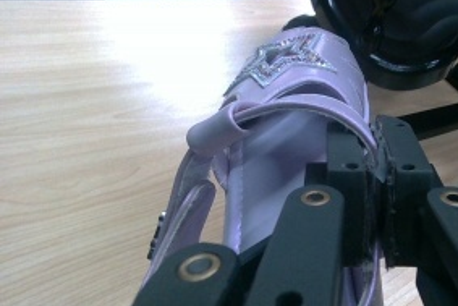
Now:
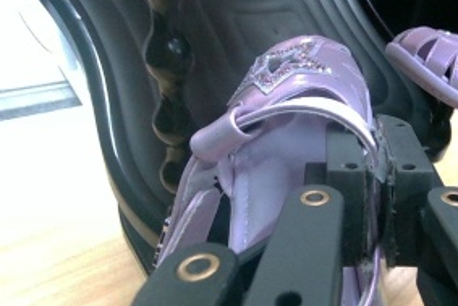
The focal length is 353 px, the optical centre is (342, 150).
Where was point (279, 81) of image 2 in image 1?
moved
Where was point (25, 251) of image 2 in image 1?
[207, 82]
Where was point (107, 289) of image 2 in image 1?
hidden
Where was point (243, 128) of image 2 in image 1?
moved
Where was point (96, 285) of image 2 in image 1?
hidden
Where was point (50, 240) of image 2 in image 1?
[223, 79]
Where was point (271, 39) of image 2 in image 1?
out of view
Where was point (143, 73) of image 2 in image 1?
out of view
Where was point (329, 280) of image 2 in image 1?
on the gripper
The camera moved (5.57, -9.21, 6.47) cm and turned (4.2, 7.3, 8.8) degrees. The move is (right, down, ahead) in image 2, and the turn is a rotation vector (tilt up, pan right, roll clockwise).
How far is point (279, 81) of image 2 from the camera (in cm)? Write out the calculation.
Match in image 1: it moved, so can't triangulate
Depth ≈ 12.7 cm
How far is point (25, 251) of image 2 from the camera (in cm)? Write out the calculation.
Match in image 1: (207, 82)
Lens distortion: small
Without the rotation = (207, 82) rotated by (-4.2, -7.3, -8.8) degrees = (147, 131)
Disparity in x = 147 − 25 = 122 px
Pixels from centre = 147 − 342 = -195 px
Depth = (focal length × move right − pixels from centre × move ahead) ÷ disparity = (353 × 5.57 − (-195) × 6.47) ÷ 122 = (1966.21 − (-1261.65)) ÷ 122 = 3227.86 ÷ 122 = 26.5 cm
